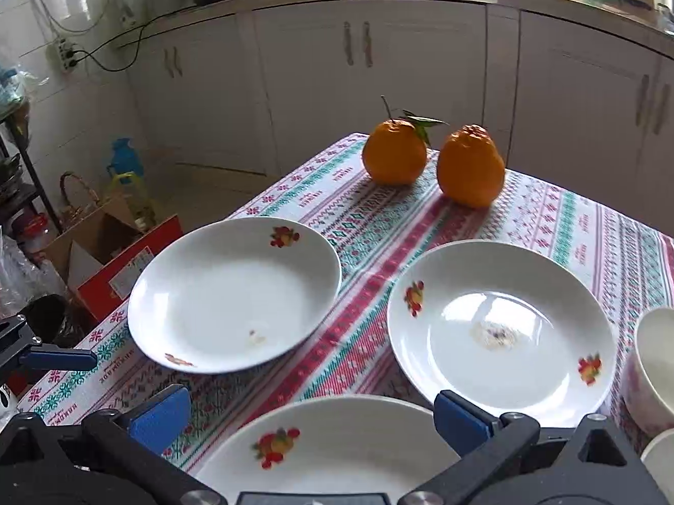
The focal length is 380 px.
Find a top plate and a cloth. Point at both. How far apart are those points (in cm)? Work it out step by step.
Top plate: at (237, 292), depth ≈ 33.8 cm
Cloth: at (632, 267), depth ≈ 31.2 cm
Difference across the image ≈ 42.9 cm
Depth difference = 33.8 − 31.2 = 2.6 cm
Distance = √(difference across the image² + depth difference²) = √(42.9² + 2.6²) = 43.0 cm
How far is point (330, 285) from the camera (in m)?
0.297
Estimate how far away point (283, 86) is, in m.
1.148
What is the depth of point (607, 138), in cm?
69.5
